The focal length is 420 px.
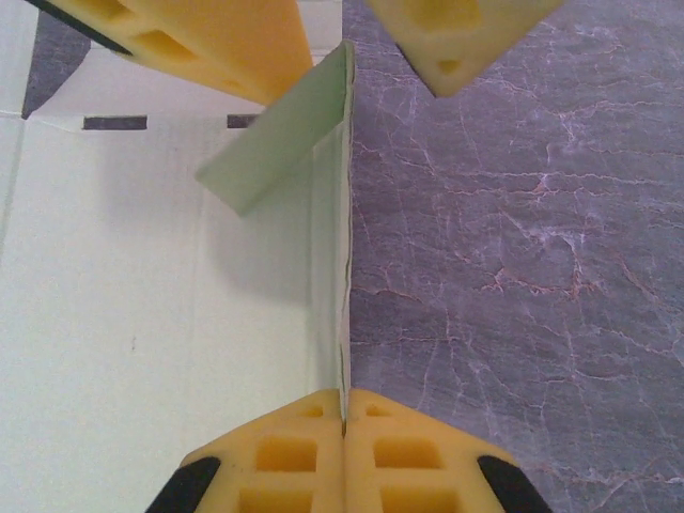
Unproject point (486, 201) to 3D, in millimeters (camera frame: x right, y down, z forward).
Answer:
(61, -22, 180)

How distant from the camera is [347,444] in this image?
0.223ft

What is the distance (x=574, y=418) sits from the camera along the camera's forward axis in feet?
0.459

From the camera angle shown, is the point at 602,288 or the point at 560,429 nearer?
the point at 560,429

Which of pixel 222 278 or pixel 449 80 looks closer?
pixel 449 80

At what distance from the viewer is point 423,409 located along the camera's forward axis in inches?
5.39

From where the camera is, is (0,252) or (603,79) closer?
(0,252)

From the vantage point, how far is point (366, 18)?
0.764ft

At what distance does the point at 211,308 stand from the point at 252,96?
0.076 meters

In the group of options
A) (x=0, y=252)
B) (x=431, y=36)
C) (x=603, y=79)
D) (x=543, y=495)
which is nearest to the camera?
(x=431, y=36)

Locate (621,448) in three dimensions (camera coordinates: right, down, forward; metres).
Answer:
(0.091, 0.064, 0.137)

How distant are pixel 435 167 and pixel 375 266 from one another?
5.8cm

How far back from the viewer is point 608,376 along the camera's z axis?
14.8 centimetres

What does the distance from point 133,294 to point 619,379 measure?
0.573ft

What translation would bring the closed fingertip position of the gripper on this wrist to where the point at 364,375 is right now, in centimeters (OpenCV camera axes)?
(0.6, 0.6, 4.7)

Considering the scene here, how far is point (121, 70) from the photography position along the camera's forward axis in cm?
18.6

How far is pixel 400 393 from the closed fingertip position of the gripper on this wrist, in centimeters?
5.0

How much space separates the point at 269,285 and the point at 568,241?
0.124 m

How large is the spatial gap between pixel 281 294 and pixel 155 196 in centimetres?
6.3

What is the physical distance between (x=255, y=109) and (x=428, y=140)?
0.078 meters

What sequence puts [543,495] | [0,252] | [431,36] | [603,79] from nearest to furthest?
1. [431,36]
2. [543,495]
3. [0,252]
4. [603,79]

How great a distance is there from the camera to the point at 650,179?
7.65 inches

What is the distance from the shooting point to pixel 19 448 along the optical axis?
0.124m

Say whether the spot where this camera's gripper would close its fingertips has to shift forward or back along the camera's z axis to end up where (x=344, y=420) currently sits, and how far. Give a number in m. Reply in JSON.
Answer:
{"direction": "back", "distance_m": 0.017}

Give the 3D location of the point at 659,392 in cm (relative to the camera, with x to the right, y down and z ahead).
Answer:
(11.1, 4.9, 14.7)

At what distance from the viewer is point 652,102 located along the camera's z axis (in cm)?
22.1

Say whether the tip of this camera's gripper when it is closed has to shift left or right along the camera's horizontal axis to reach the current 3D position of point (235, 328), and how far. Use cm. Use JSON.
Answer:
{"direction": "left", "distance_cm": 3.8}
